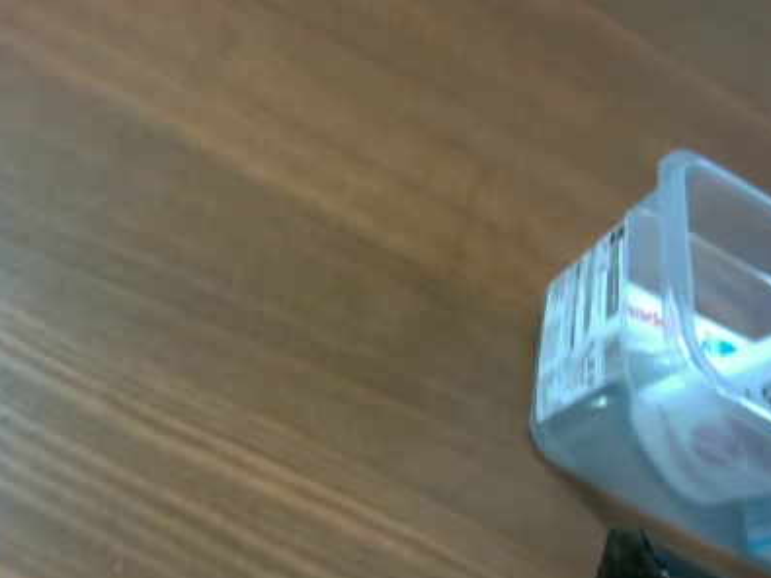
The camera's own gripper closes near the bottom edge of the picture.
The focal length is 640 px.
Measured against the claw, the container near (717, 272) lies right.
The axial distance from the jaws to the container near (717, 272) is 23.3 cm.
